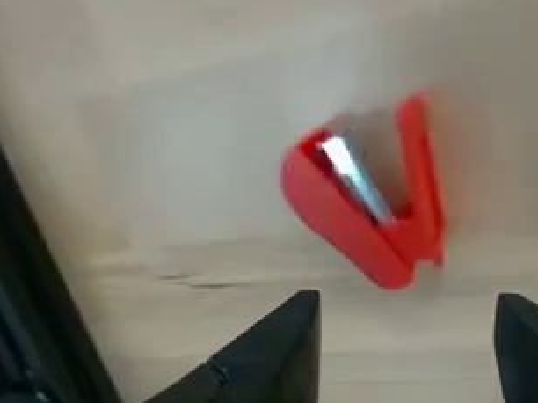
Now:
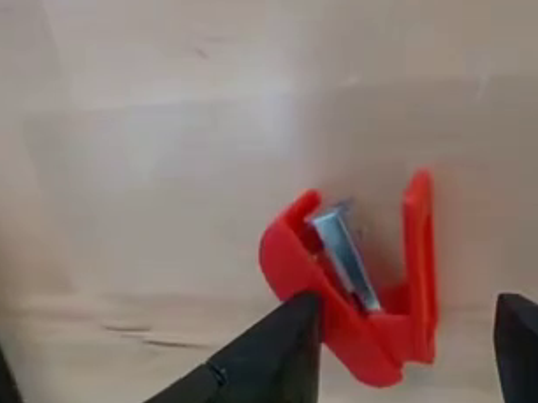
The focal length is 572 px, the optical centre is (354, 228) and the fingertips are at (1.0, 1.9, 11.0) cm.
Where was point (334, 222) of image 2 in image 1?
[339, 143]
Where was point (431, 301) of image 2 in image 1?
[436, 207]
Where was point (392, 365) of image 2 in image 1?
[405, 266]
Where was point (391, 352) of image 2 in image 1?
[402, 254]
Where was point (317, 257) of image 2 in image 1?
[330, 178]
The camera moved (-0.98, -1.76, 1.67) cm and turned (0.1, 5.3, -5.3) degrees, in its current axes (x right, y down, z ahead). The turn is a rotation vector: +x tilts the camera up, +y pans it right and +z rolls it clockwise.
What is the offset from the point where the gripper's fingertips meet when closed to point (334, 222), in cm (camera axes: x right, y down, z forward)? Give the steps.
Same point in image 1: (339, 143)
Lens distortion: small
Corrected for the turn = (339, 143) rotated by (-0.1, -5.3, 5.3) degrees = (294, 140)
Disparity in y = 140 − 222 = -82 px
Pixels from centre = 140 − 228 = -88 px
Depth = (focal length × move down − pixels from centre × move ahead) ÷ disparity = (572 × (-1.76) − (-88) × 1.67) ÷ (-82) = (-1006.72 − (-146.96)) ÷ (-82) = -859.76 ÷ (-82) = 10.5 cm
Right of the camera = (x − centre x) × depth ÷ focal length = (334 − 354) × 10.5 ÷ 572 = -0.4 cm
Down from the camera = (y − centre y) × depth ÷ focal length = (222 − 228) × 10.5 ÷ 572 = -0.1 cm
Offset = (right, down, depth) − fingertips = (-0.4, -0.1, 10.5) − (1.0, 1.9, 11.0) = (-1.4, -2.0, -0.5) cm
Is that point where the fingertips would close? no
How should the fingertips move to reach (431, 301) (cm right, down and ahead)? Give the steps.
Same point in image 1: (436, 207)
Lens distortion: small
Corrected for the turn = (436, 207) rotated by (-0.1, -5.3, 5.3) degrees = (384, 213)
Disparity in y = 213 − 301 = -88 px
Pixels from centre = 213 − 228 = -15 px
Depth = (focal length × move down − pixels from centre × move ahead) ÷ disparity = (572 × (-1.76) − (-15) × 1.67) ÷ (-88) = (-1006.72 − (-25.05)) ÷ (-88) = -981.67 ÷ (-88) = 11.2 cm
Right of the camera = (x − centre x) × depth ÷ focal length = (431 − 354) × 11.2 ÷ 572 = 1.5 cm
Down from the camera = (y − centre y) × depth ÷ focal length = (301 − 228) × 11.2 ÷ 572 = 1.4 cm
Offset = (right, down, depth) − fingertips = (1.5, 1.4, 11.2) − (1.0, 1.9, 11.0) = (0.5, -0.5, 0.2) cm
Is that point where the fingertips would close? yes
